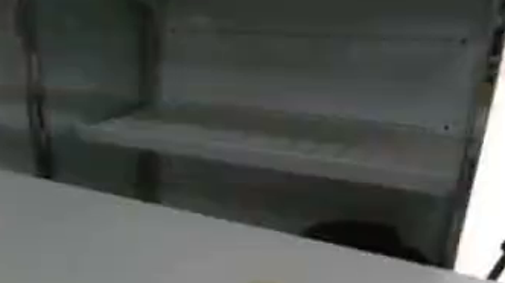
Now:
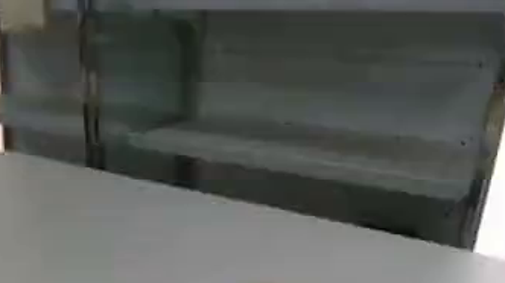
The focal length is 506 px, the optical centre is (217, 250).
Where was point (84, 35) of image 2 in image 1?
[28, 16]
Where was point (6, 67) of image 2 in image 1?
out of view
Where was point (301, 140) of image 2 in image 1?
[271, 129]
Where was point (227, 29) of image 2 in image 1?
[187, 7]
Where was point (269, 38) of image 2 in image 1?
[234, 16]
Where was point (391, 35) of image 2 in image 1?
[366, 10]
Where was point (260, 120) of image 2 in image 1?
[227, 107]
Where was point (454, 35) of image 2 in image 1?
[435, 9]
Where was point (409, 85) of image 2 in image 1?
[387, 66]
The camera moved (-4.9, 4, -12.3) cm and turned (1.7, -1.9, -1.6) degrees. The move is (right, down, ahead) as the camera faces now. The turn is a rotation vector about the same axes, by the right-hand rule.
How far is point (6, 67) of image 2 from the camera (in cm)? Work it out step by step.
In image 1: out of view, so can't triangulate
Estimated depth: about 208.0 cm
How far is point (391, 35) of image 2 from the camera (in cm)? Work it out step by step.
In image 1: (366, 10)
Lens distortion: small
Corrected for the turn = (366, 10) rotated by (-1.7, 1.9, 1.6) degrees = (389, 30)
Shift in y = 30 - 35 = -5 px, too small to triangulate
Estimated depth: about 132.7 cm
